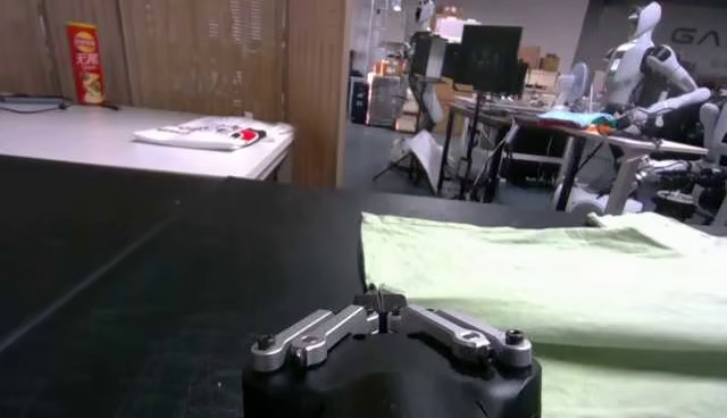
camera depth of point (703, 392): 0.239 meters.
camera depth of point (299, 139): 1.180 meters.
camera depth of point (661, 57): 2.260 meters.
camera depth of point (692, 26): 6.335 meters.
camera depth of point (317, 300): 0.298 meters.
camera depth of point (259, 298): 0.291 meters.
